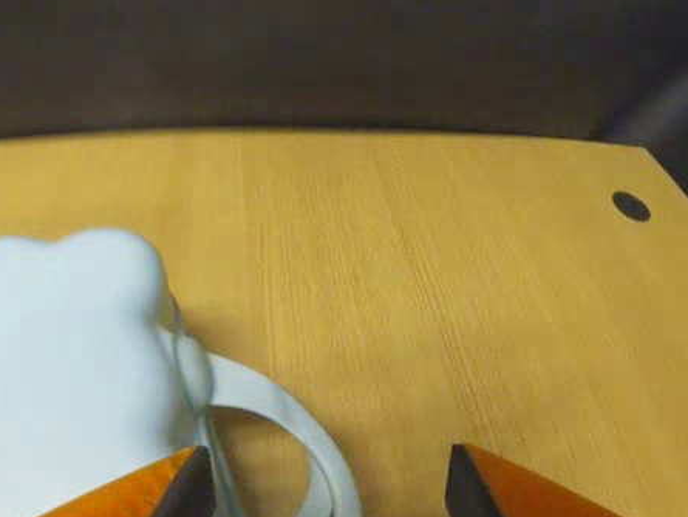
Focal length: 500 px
depth reading for the desk seen at [435, 310]:
40cm
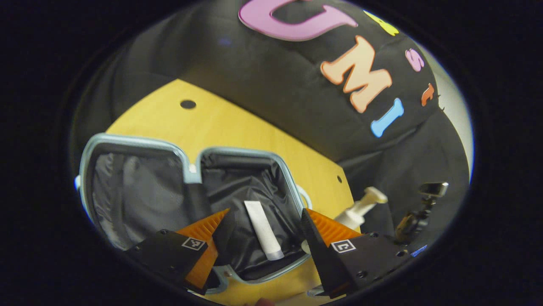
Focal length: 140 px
depth reading for the pale-blue-rimmed suitcase seen at [183, 158]:
20cm
